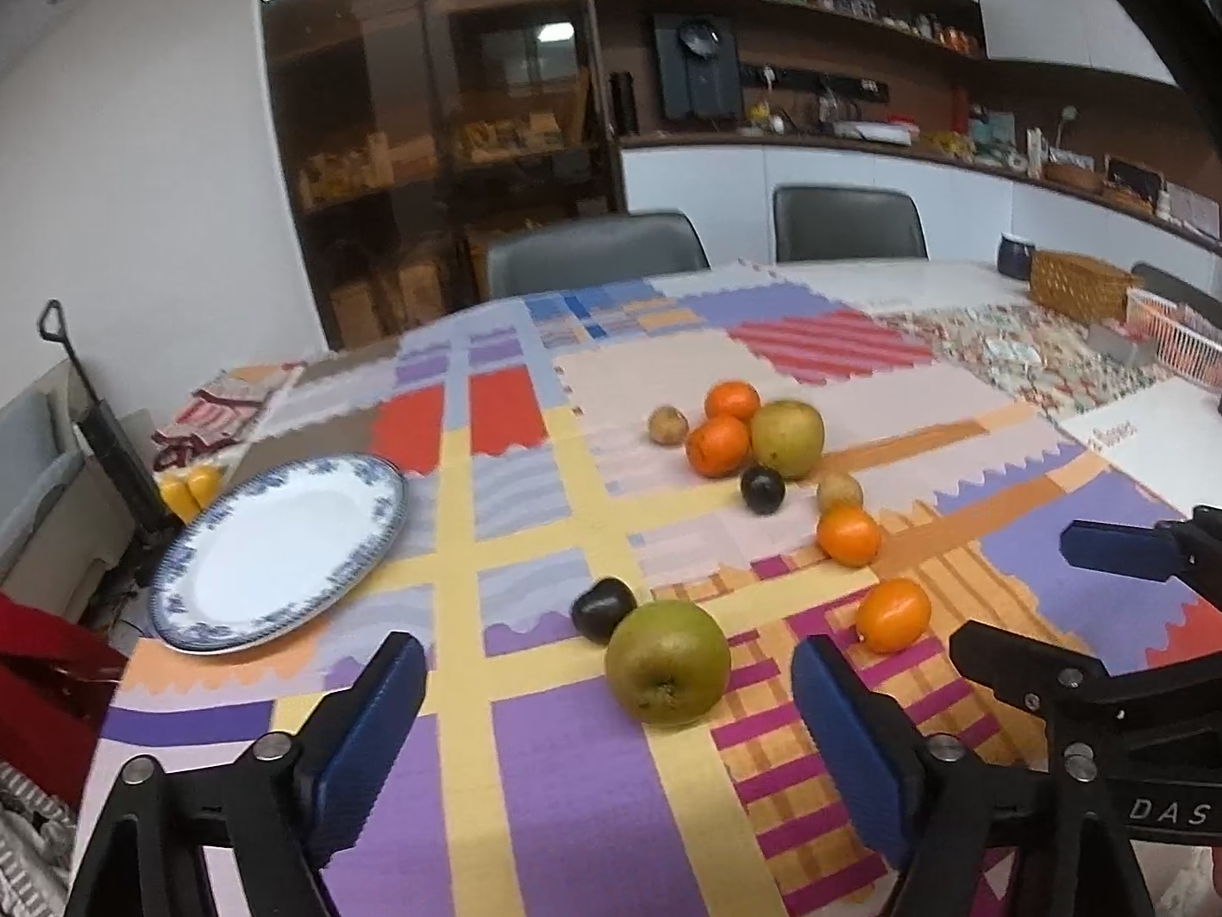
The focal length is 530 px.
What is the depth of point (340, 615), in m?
0.267
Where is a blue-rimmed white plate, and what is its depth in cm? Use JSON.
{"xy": [227, 602], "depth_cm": 27.7}
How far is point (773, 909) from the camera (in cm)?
13.2
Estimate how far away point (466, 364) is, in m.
0.560
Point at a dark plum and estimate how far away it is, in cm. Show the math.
Position in the image: (604, 608)
Edges: (580, 634), (623, 582)
Size in pixels = √((623 − 580)² + (634 − 582)²) = 67 px
True size ≈ 3.0 cm
Distance = focal length × true size / size in pixels = 530 × 3.0 / 67 = 23.7 cm
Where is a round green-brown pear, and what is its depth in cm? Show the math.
Position in the image: (668, 662)
Edges: (623, 708), (713, 619)
Size in pixels = √((713 − 623)² + (708 − 619)²) = 127 px
True size ≈ 4.7 cm
Distance = focal length × true size / size in pixels = 530 × 4.7 / 127 = 19.6 cm
